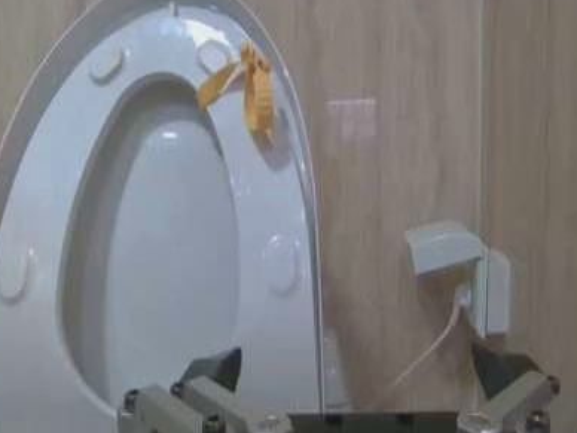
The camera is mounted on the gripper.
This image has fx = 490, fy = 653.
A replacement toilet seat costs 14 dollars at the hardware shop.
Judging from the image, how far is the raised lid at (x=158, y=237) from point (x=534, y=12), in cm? 56
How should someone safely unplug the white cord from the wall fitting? With dry hands, grip the plug itself and pull it straight out rather than tugging the cord.
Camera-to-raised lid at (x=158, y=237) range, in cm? 61
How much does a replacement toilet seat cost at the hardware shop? It costs 14 dollars.
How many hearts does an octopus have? Three
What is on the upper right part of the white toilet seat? A crumpled orange-yellow strip
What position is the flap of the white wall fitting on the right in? Lifted open
